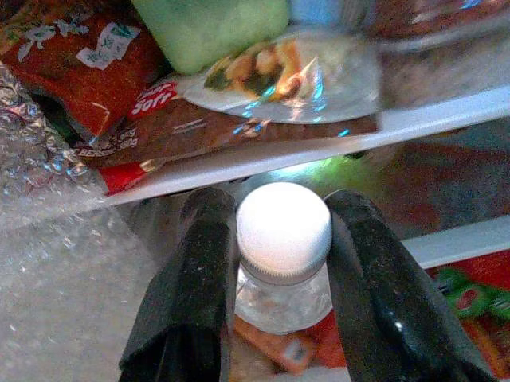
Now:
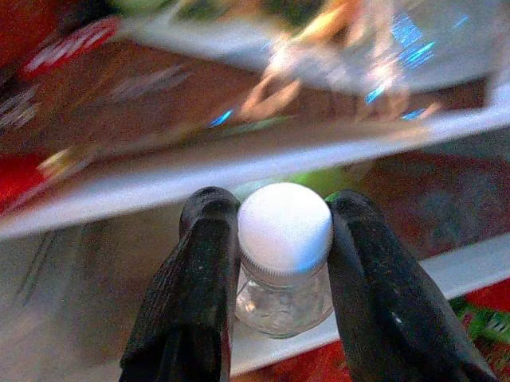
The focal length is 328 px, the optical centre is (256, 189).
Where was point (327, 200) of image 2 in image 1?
on the gripper
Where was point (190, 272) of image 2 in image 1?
on the gripper
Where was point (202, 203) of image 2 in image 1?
on the gripper
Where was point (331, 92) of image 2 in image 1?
[299, 125]
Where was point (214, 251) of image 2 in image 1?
on the gripper
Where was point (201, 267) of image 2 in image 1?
on the gripper
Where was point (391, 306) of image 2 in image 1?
on the gripper
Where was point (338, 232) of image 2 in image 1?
on the gripper
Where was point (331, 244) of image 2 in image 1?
on the gripper
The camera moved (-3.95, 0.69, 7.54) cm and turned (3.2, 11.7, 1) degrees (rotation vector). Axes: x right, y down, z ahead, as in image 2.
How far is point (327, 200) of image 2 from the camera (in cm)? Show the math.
Same point in image 1: it moves with the camera, so can't triangulate
Depth by eye ~ 9.9 cm
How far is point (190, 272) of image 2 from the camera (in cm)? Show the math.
Same point in image 1: it moves with the camera, so can't triangulate
Depth by eye ~ 6.3 cm
